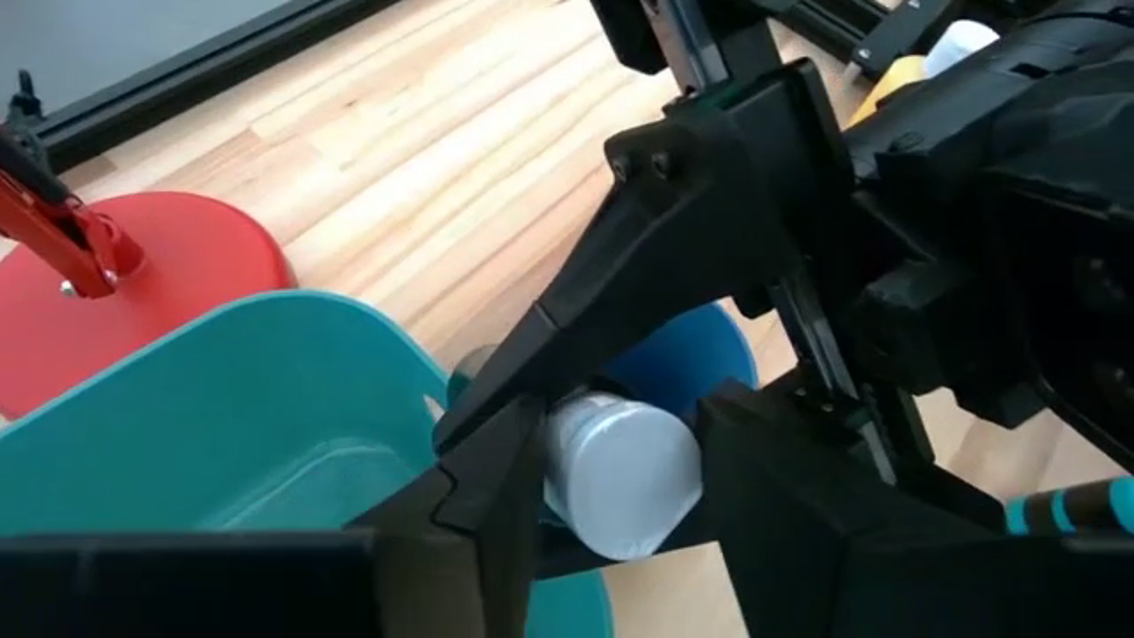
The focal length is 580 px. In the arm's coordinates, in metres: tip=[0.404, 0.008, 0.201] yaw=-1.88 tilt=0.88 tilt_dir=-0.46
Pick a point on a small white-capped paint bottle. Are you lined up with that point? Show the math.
Small white-capped paint bottle: at (621, 468)
Where the gripper would land if lowered straight down: (624, 423)
Error right in the picture ≈ -0.003 m
Error up in the picture ≈ -0.011 m
Picture right, in the arm's axes = (cos(yaw), sin(yaw)) = (cos(-1.88), sin(-1.88)) = (-0.304, -0.953)
Picture up, in the arm's axes = (-sin(yaw), cos(yaw)) = (0.953, -0.304)
Move = error right × picture right + error up × picture up = -0.003 × (-0.304, -0.953) + (-0.011) × (0.953, -0.304) = (-0.010, 0.006) m
Goal = tip + move = (0.404, 0.008) + (-0.010, 0.006) = (0.394, 0.014) m
Length of the move = √((-0.010)² + 0.006²) = 0.012 m
Lined up (within 0.02 m)? 0.012 < 0.02, so yes
